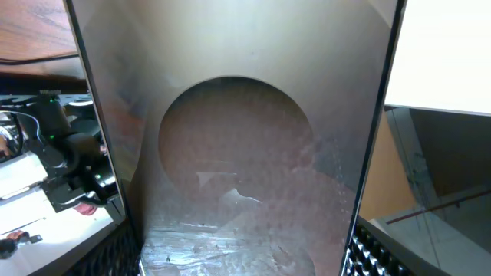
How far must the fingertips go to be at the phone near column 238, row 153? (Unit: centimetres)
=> 3.6
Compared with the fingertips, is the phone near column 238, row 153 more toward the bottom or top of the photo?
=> top
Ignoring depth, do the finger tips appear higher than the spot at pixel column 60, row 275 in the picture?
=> yes
